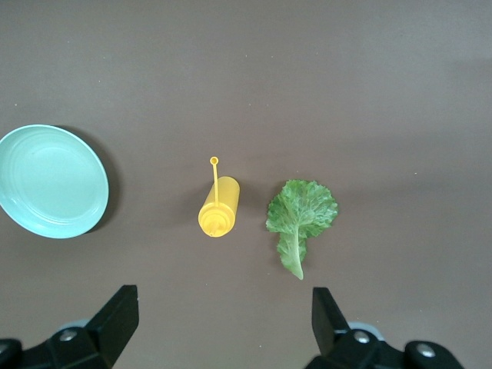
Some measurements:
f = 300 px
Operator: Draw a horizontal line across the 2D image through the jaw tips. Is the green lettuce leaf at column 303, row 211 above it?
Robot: yes
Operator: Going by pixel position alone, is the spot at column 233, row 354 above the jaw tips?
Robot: no
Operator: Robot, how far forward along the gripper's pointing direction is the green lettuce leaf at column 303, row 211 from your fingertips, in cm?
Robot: 34.2 centimeters
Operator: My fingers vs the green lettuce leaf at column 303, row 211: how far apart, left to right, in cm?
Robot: 10.8 centimeters right
